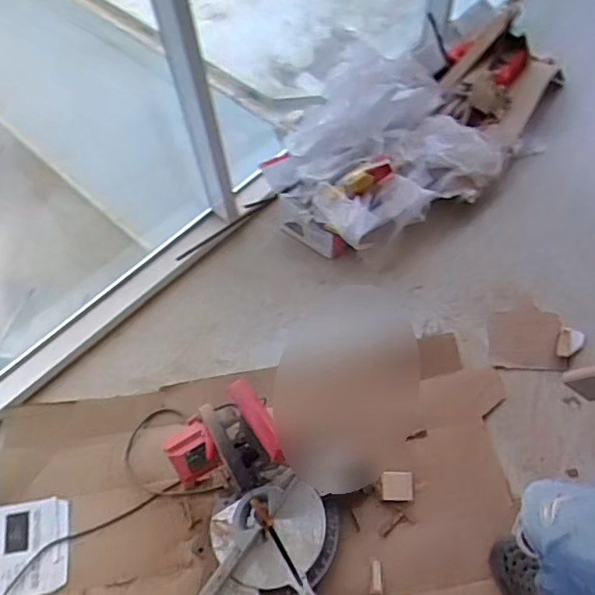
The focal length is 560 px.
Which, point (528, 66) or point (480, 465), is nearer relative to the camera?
point (480, 465)

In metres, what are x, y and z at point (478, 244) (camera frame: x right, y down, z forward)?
(0.493, -0.145, 1.515)

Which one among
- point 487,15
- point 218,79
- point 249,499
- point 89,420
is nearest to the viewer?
point 249,499

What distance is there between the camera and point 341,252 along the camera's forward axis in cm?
154.3

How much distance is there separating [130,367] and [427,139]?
100.8 cm

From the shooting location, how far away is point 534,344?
4.584ft

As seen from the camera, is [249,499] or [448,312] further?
[448,312]

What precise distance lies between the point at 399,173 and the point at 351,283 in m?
0.324

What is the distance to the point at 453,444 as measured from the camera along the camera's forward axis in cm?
132.1

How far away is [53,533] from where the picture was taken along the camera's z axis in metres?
1.300

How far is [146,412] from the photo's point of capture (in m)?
1.425

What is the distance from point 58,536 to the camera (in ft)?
4.248

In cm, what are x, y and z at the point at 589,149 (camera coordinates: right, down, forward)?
(83.8, -42.5, 159.6)

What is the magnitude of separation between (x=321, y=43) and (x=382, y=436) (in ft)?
4.723

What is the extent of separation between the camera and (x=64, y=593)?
1.240 meters

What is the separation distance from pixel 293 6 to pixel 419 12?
0.483 m

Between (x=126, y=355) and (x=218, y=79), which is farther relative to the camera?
(x=218, y=79)

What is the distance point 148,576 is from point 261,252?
0.853m

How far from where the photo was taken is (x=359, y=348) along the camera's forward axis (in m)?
1.409

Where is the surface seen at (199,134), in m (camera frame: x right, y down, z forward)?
(-0.257, -0.430, 1.466)

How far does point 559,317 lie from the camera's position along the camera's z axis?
141.2 cm

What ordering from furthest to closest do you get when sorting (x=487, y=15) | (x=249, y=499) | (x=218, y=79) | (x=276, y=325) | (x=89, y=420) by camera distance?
(x=218, y=79), (x=487, y=15), (x=276, y=325), (x=89, y=420), (x=249, y=499)

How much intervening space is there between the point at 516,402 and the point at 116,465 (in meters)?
0.990
